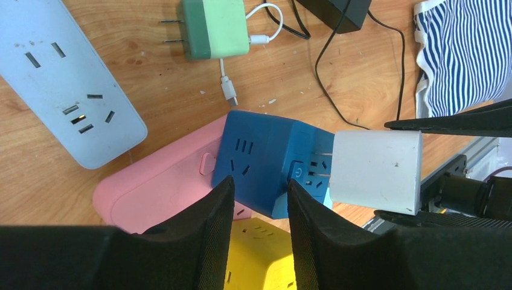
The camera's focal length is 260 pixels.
Query: A robot ignoring depth compares the image sizes of the plug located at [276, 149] and the black adapter. Would it underestimate or overestimate the true size of the plug relative to the black adapter?
Result: overestimate
Query: Once the picture is rotated 180 degrees, which would have the larger top-origin y pixel value, the plug or the black adapter?
Result: the black adapter
Query: If the two objects were slid sideways until they lined up along the camera's line of sight, which would block the other from view, the plug or the black adapter?
Result: the plug
Query: Is 'go right' good advice for getting the gripper to the black adapter, judging by the camera view?
Result: yes
